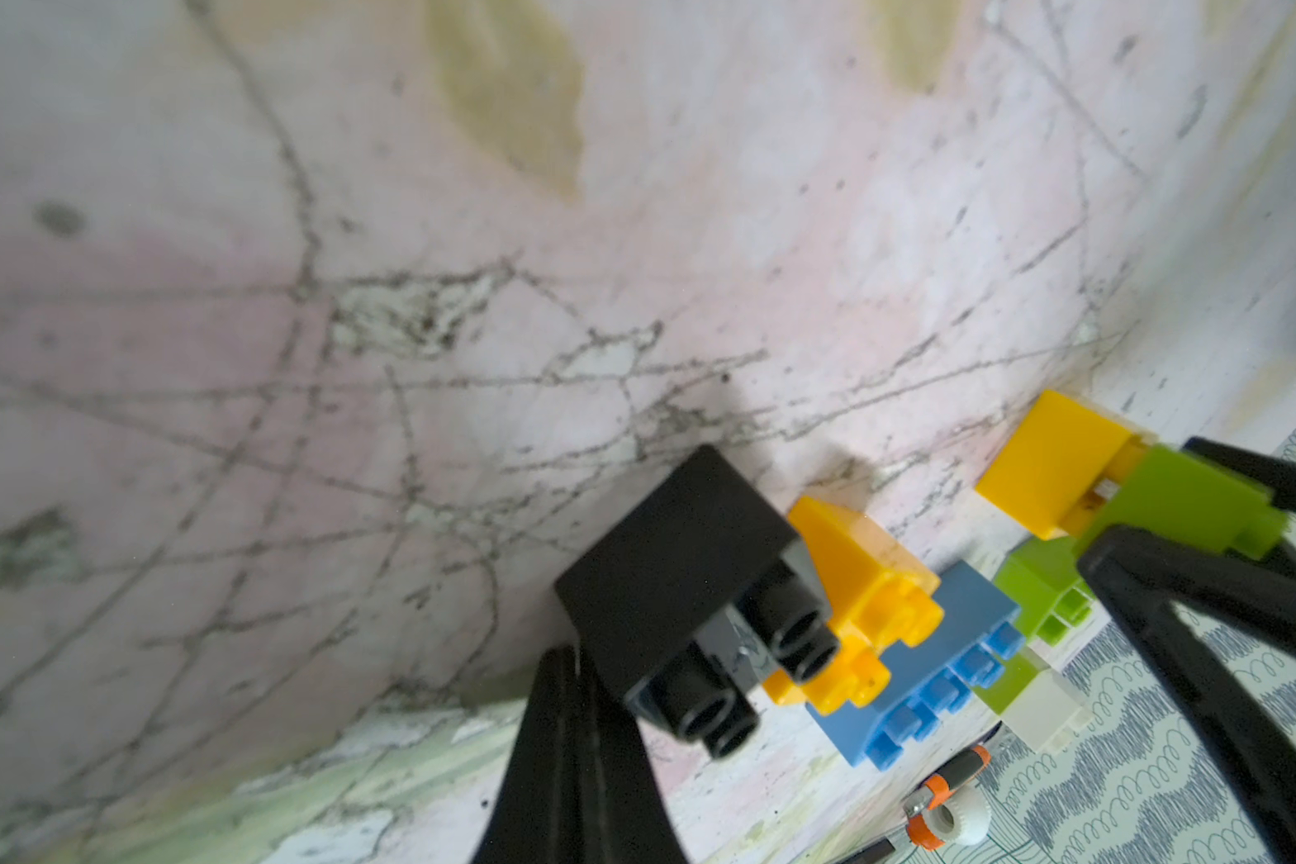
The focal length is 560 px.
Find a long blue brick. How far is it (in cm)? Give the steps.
Position in the image: (936, 671)
Edges: (842, 753), (1003, 593)
Span in the image = √((1003 − 842)² + (753 − 593)²) = 227 px
Actual span ≈ 6.9 cm
Distance = focal length × actual span ÷ span in the image = 560 × 6.9 ÷ 227 = 17.0 cm
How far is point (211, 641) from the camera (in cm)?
6.0
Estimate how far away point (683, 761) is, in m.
0.149
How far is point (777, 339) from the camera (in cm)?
8.1
